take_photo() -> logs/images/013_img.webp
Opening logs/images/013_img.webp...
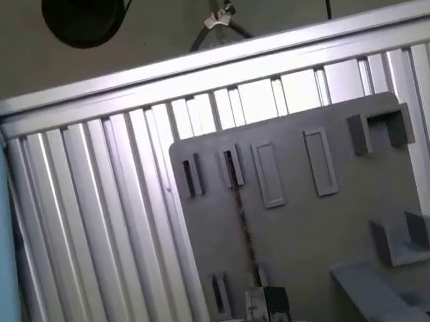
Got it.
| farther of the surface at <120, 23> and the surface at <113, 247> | The surface at <120, 23> |
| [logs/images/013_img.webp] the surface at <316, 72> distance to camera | 13.9 inches |
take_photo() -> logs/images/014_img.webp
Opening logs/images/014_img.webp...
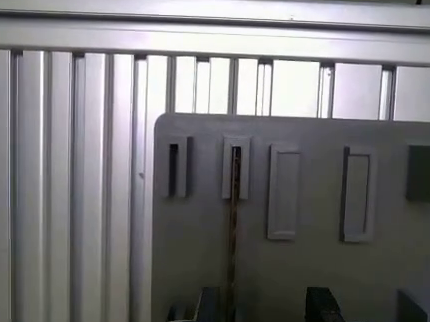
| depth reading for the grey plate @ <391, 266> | 9.6 inches |
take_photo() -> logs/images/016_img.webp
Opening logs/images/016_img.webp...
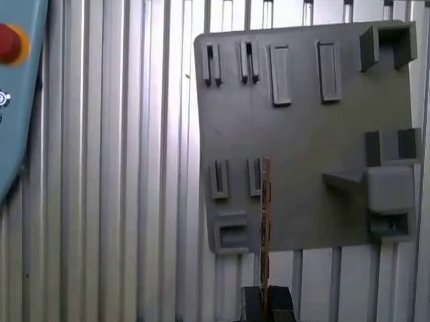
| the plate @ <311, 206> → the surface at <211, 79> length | 6.2 inches |
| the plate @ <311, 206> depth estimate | 15.1 inches |
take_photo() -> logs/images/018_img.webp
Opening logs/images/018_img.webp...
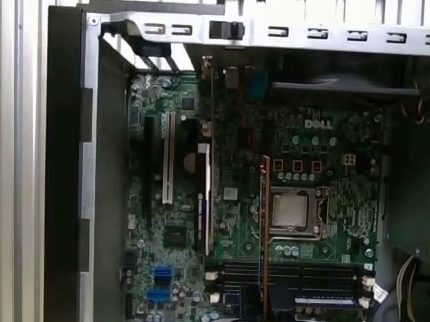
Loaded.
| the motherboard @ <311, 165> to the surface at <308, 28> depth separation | 5.9 inches |
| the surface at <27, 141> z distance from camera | 15.8 inches |
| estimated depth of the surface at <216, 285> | 14.6 inches |
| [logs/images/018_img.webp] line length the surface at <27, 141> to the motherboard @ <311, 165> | 11.1 inches |
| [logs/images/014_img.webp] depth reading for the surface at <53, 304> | 10.4 inches |
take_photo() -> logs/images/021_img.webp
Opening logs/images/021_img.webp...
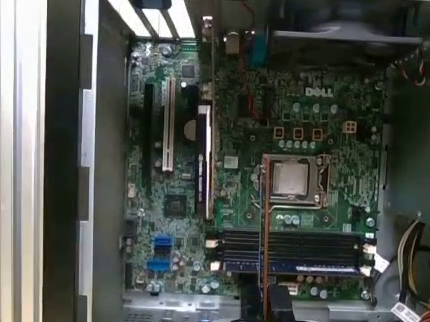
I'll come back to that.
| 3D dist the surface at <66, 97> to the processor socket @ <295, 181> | 8.8 inches |
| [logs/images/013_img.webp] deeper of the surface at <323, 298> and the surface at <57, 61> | The surface at <57, 61> |
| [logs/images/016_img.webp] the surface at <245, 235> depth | 14.7 inches |
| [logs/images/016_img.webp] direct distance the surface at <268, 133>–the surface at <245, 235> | 4.0 inches |
